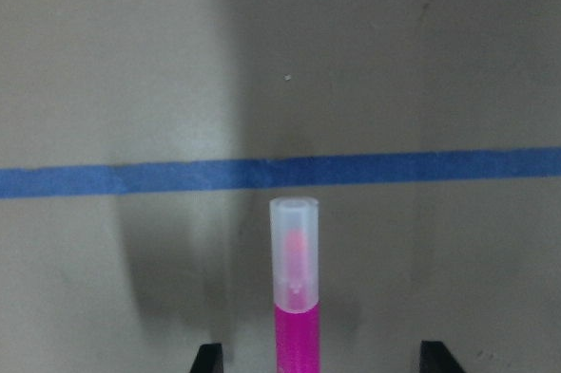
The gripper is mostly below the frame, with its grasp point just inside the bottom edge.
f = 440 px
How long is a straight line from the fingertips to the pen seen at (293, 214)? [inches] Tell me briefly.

The fingertips are 2.3 in from the pen.

